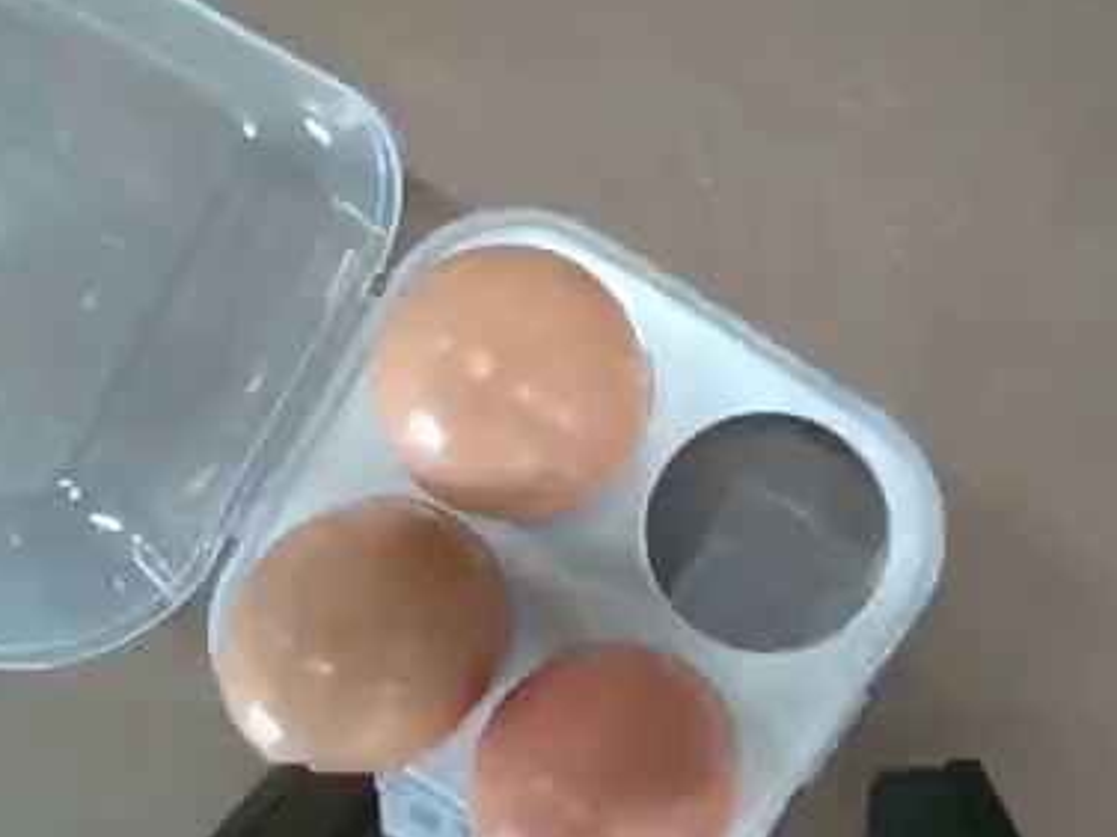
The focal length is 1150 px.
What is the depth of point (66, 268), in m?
0.177
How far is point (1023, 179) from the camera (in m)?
0.216
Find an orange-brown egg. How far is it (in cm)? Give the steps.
Pixel: (607, 773)
Edges: (473, 783), (738, 783)
Size in the image = 738 - 473 = 265 px
Real size ~ 4.3 cm
Depth = focal length * real size / size in the image = 1150 * 4.3 / 265 = 18.7 cm
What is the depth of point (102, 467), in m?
0.190
